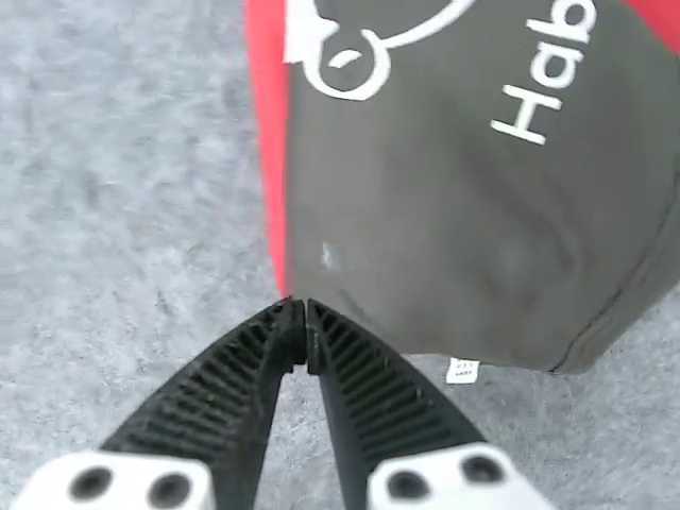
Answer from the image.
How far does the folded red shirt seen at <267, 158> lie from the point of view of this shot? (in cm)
roughly 20.9 cm
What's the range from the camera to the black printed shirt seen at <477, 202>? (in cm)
roughly 18.1 cm
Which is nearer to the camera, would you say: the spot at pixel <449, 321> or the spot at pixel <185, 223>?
the spot at pixel <449, 321>
